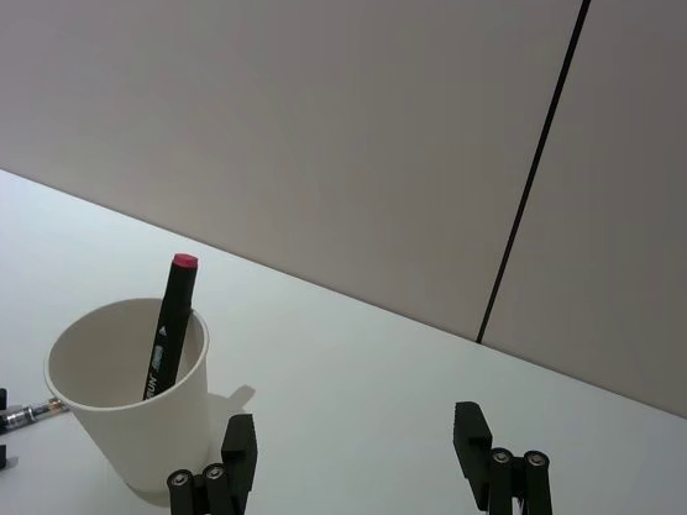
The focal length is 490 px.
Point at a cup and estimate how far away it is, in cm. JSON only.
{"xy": [150, 439], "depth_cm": 28.1}
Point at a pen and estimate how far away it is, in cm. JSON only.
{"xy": [26, 416], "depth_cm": 36.4}
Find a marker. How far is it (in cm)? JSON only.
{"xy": [177, 303], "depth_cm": 27.4}
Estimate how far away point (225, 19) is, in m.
0.382
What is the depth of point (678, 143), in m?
0.285
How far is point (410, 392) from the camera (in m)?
0.409
